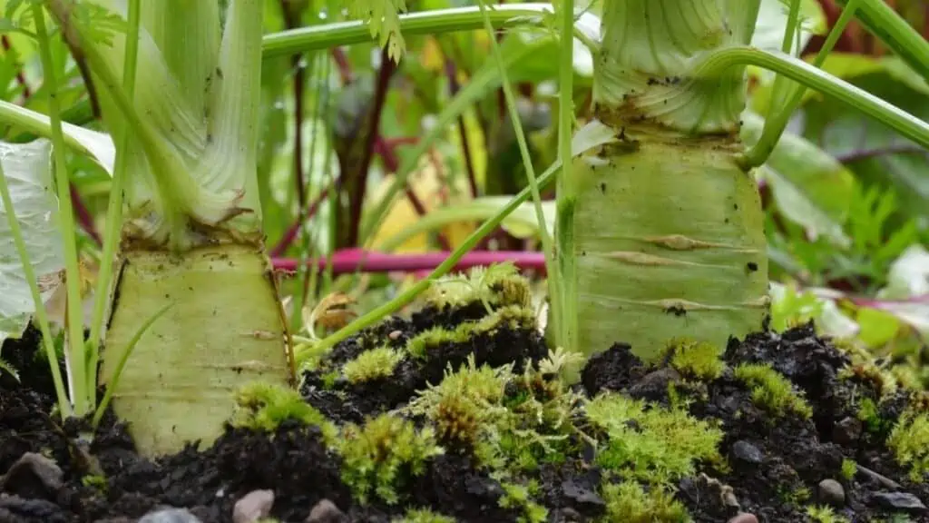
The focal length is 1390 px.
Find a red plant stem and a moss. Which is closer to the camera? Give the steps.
Red plant stem: at (415, 261), depth ≈ 58.9 cm
Moss: at (502, 412), depth ≈ 36.2 cm
Comparison: 36.2 < 58.9
Answer: moss
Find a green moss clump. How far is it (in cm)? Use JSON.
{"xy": [651, 439], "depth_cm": 36.3}
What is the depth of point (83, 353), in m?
0.35
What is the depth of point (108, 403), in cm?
36.0
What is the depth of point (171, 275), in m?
0.36
